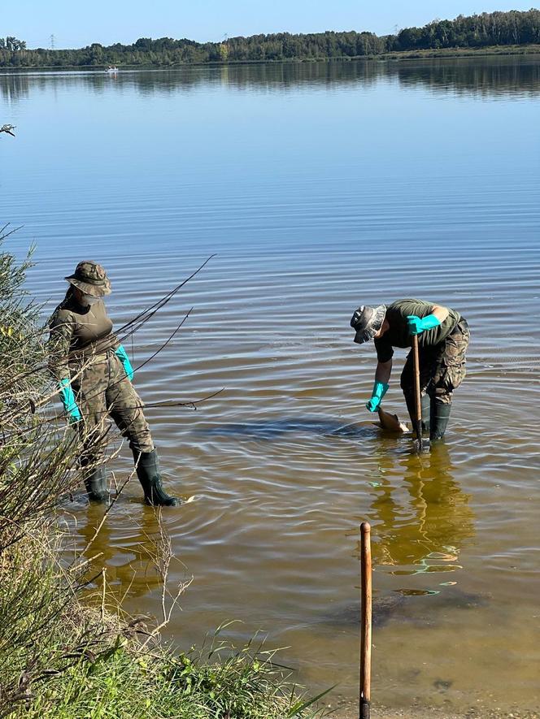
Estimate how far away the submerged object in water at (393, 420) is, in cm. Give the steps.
Endpoints: (377, 415), (409, 431)
Actual size ≈ 33.2 cm
Size in the image = sqrt((409 - 377)^2 + (431 - 415)^2) = 36 px
Focal length ≈ 1010 px
Depth = focal length * actual size / size in the image = 1010 * 33.2 / 36 = 931.4 cm
